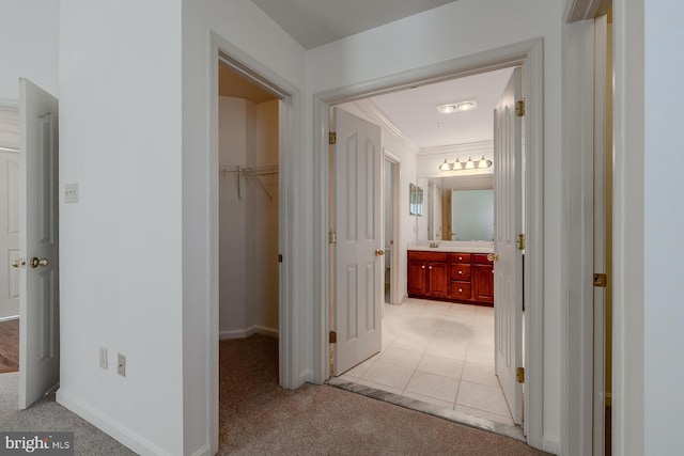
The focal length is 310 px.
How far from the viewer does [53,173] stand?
2.09 metres

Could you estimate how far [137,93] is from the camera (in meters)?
1.55

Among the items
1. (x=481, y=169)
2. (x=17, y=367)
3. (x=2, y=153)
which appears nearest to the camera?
(x=17, y=367)

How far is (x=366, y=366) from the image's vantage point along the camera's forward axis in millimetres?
2604

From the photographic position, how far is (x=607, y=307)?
6.01 feet

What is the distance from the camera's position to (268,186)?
11.1 ft

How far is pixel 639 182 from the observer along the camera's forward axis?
65 cm

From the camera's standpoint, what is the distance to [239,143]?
336 cm

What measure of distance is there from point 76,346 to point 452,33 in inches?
116

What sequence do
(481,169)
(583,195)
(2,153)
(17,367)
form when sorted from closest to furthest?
(583,195) < (17,367) < (2,153) < (481,169)

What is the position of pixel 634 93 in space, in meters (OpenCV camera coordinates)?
(0.62, -0.29, 0.67)

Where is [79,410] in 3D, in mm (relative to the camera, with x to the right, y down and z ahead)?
(-1541, 1073, 1829)

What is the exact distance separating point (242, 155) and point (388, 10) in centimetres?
206

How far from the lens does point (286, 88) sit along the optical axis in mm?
2125

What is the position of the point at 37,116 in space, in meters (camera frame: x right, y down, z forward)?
(-1.88, -0.69, 1.92)

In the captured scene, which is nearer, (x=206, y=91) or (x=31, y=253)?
(x=206, y=91)

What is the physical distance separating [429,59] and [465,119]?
87.5 inches

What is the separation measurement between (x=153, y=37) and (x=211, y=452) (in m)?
2.02

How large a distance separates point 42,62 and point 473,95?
3.67 meters

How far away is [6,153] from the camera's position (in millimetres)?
3627

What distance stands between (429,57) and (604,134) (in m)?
1.04

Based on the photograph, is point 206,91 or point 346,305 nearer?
point 206,91

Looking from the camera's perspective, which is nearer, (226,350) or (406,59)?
(406,59)
